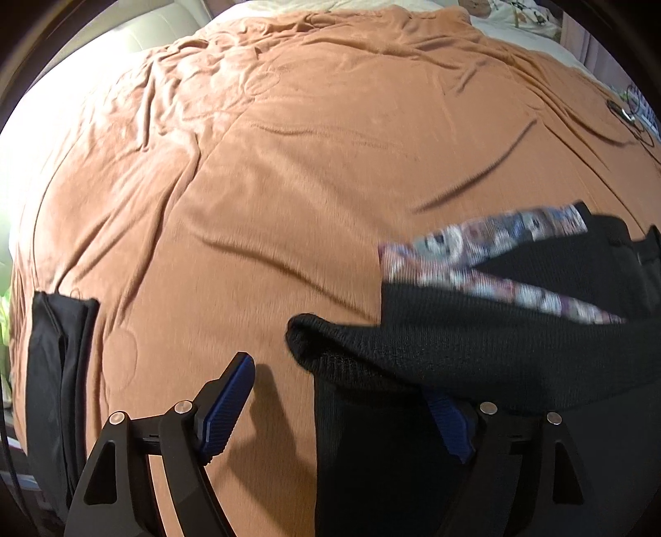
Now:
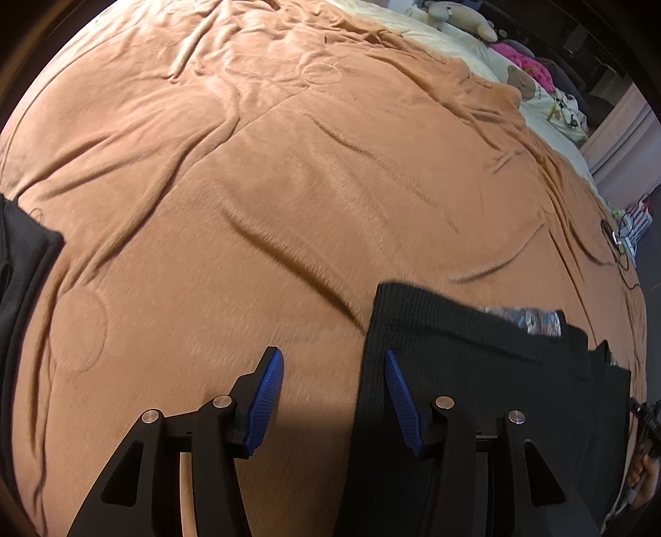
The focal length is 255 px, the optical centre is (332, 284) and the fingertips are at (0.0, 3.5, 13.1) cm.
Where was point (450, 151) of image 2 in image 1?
[400, 91]
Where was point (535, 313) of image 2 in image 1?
[539, 213]
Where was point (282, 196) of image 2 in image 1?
[238, 202]
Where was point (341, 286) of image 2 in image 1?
[294, 257]
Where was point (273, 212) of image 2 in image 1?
[232, 219]
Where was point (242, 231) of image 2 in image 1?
[211, 244]
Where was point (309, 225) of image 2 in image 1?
[262, 216]
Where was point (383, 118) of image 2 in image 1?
[325, 93]
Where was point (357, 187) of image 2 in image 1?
[297, 165]
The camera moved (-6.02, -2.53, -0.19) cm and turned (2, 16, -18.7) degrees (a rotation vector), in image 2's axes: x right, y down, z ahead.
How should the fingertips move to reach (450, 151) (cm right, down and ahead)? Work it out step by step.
In image 1: (400, 91)
Lens distortion: too large to triangulate
Depth: about 23.7 cm
Right of the camera: about 13.3 cm
Down from the camera: about -14.9 cm
From the fingertips = (right, down, depth) - fingertips = (13.3, -14.9, 23.7) - (0.0, 3.5, 13.1) = (13.3, -18.4, 10.6) cm
Is that point where the fingertips would close? no
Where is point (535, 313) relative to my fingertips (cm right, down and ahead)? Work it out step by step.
In image 1: (539, 213)
Lens distortion: too large to triangulate
Depth: about 16.0 cm
Right of the camera: about 16.7 cm
Down from the camera: about 2.4 cm
From the fingertips = (right, down, depth) - fingertips = (16.7, 2.4, 16.0) - (0.0, 3.5, 13.1) = (16.7, -1.1, 2.9) cm
Is that point where the fingertips would close? no
